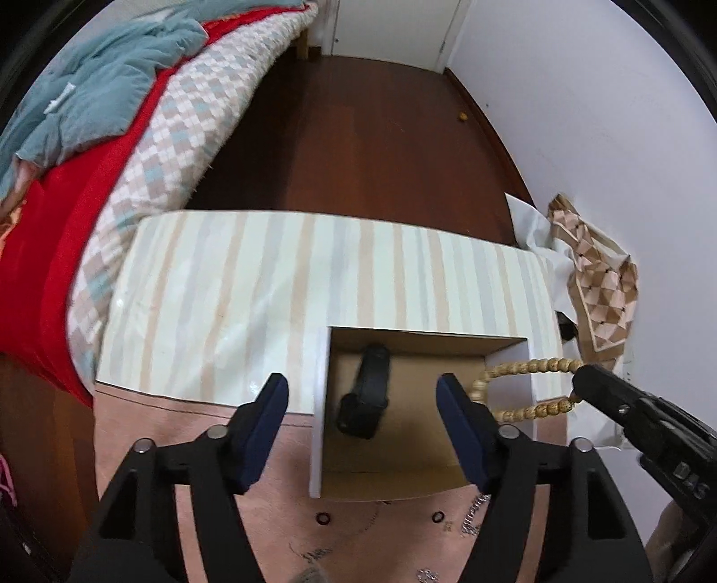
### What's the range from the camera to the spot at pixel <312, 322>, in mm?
254 mm

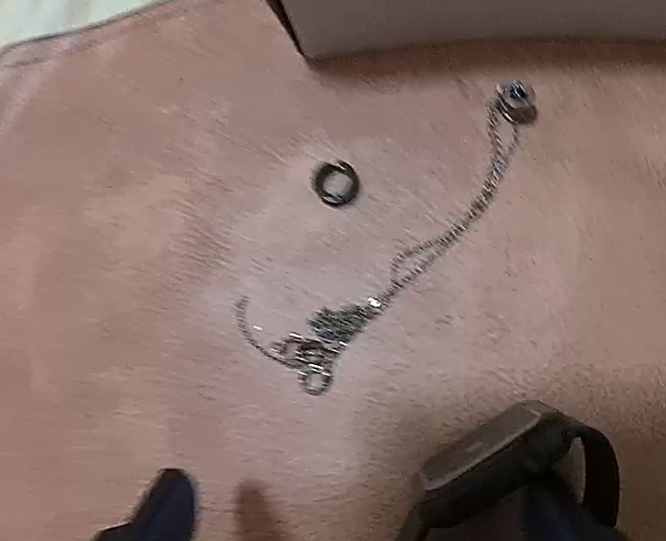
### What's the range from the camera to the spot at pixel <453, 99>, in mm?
154 mm

